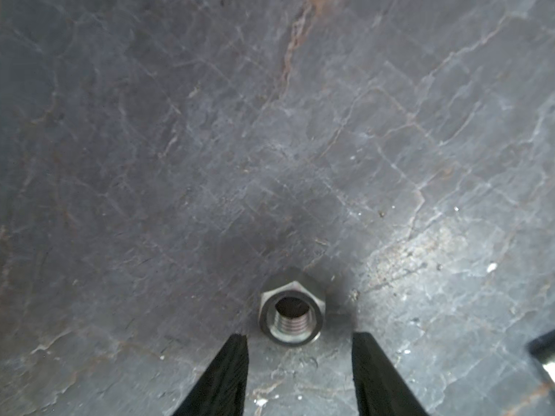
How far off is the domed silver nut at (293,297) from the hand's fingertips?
Around 0.019 m, I'd say.
